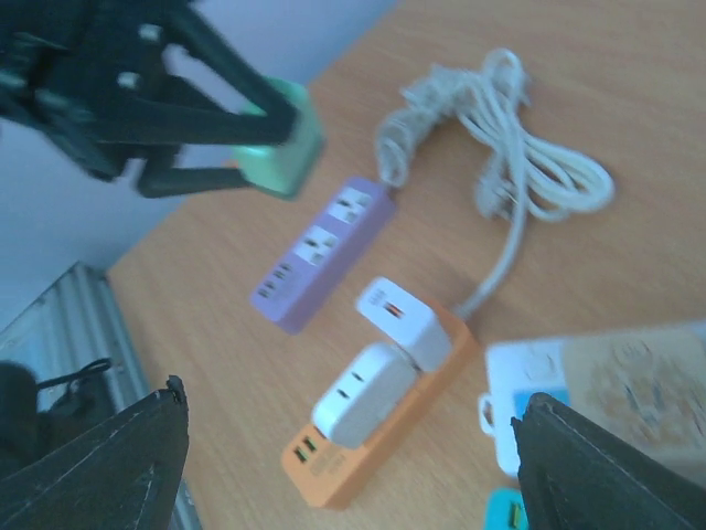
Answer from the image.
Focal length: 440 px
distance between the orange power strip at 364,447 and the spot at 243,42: 541 millimeters
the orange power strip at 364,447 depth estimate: 282 millimeters
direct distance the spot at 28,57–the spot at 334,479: 269 millimeters
